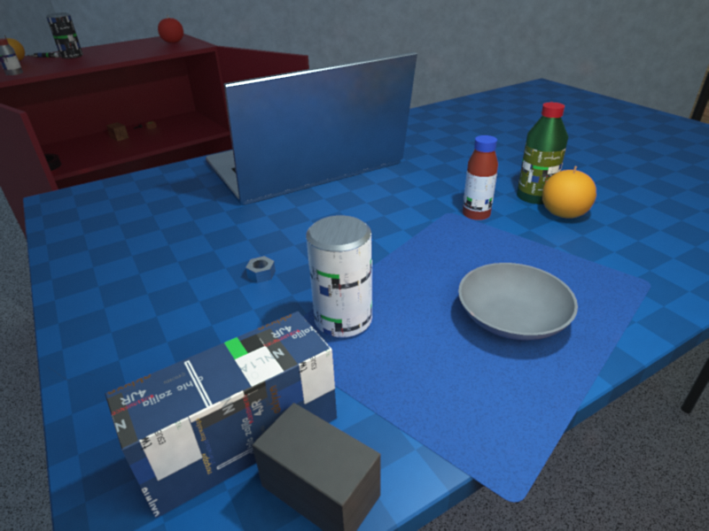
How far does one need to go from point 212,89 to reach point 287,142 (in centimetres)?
117.3

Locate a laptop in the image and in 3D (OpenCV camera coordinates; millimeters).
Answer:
(315, 126), at (-62, -220, 776)

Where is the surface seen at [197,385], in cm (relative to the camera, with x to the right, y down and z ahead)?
(-12.1, 9.2, 37.8)

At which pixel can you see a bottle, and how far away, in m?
[480,179], 0.708 m

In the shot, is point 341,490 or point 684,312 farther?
point 684,312

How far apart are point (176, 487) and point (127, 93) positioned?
70.57 inches

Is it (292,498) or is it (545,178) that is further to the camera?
(545,178)

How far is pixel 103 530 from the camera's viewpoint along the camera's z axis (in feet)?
1.25

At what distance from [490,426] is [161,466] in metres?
0.28

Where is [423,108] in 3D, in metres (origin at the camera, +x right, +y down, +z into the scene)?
(0.165, -0.377, 1.181)

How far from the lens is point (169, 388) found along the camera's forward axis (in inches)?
14.83

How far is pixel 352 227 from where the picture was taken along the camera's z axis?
0.50 m

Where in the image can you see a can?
(340, 274)

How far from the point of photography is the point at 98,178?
6.212 ft

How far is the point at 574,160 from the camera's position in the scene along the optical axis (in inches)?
35.89

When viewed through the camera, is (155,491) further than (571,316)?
No

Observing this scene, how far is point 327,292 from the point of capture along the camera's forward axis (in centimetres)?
50.7

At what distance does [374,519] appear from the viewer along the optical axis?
0.38m

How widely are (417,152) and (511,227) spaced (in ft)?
1.01

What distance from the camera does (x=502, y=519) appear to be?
1.20 metres
